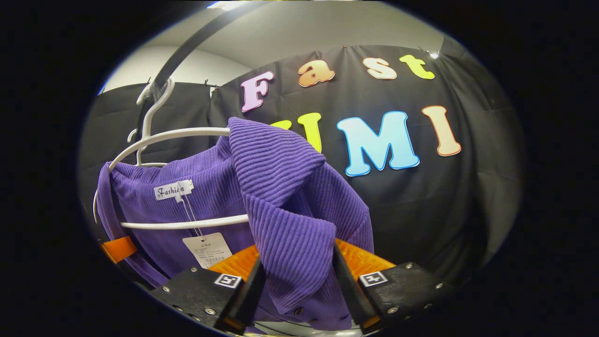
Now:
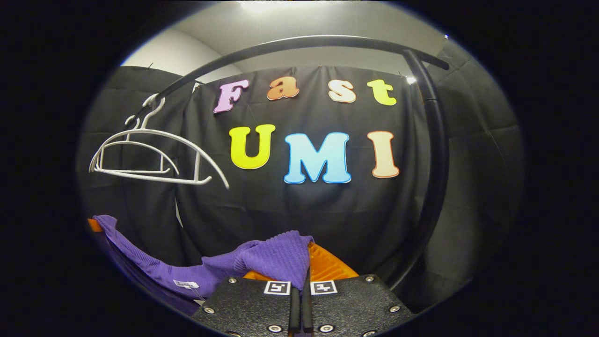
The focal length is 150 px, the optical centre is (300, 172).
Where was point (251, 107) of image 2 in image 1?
[284, 99]
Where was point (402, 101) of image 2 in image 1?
[438, 75]
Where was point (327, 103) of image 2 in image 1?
[370, 82]
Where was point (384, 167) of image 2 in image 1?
[447, 144]
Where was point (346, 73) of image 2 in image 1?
[374, 51]
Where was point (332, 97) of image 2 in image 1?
[373, 74]
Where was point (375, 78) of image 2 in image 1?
[403, 54]
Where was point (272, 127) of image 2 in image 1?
[317, 115]
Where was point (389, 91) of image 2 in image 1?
[423, 66]
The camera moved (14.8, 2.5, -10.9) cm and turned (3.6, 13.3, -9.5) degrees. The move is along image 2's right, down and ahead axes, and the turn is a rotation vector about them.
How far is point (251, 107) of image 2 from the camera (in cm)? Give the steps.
In image 1: (284, 99)
Lens distortion: too large to triangulate
Estimated depth ≈ 93.8 cm
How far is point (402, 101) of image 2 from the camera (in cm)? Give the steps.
In image 1: (438, 75)
Lens distortion: too large to triangulate
Estimated depth ≈ 77.2 cm
